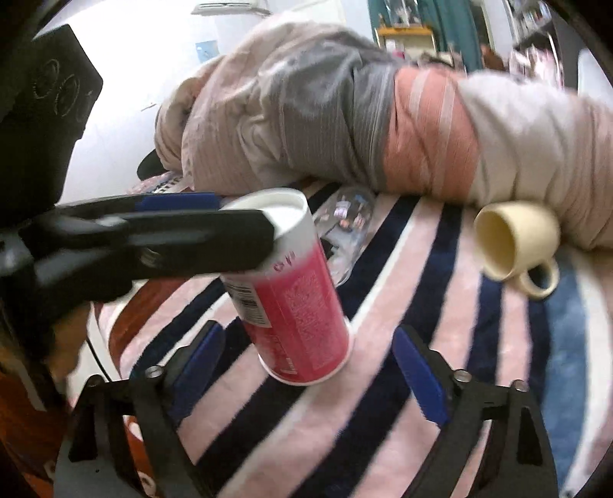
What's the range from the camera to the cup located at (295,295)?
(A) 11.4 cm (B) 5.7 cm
A

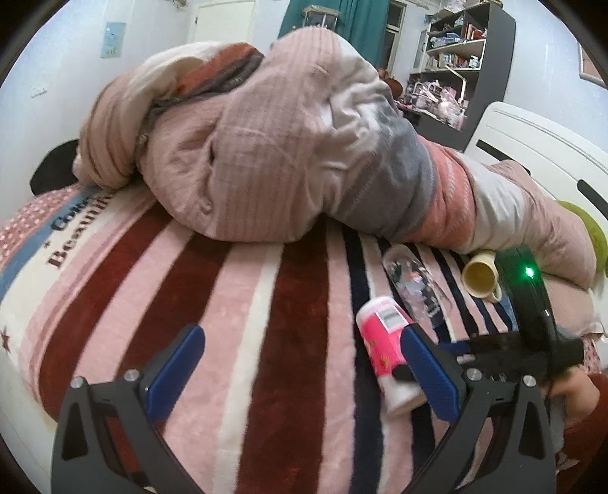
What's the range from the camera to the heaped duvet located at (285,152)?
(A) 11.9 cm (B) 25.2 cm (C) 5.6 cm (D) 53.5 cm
B

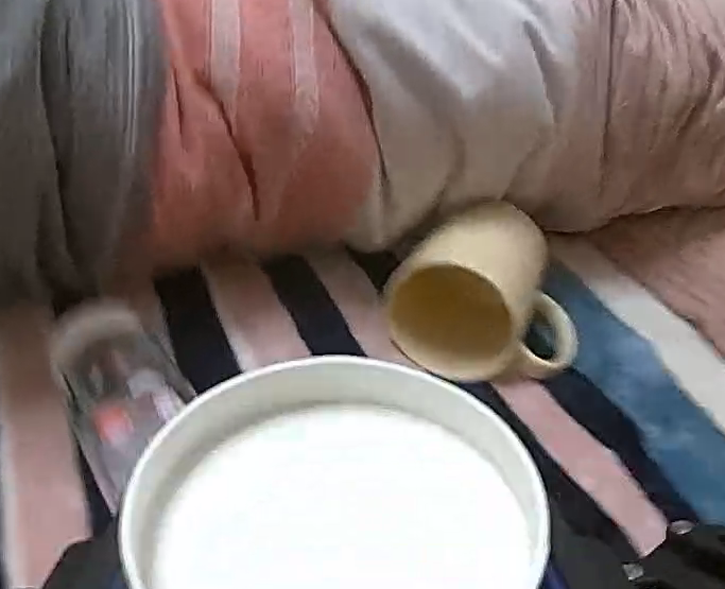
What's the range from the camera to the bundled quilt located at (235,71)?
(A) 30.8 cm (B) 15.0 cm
A

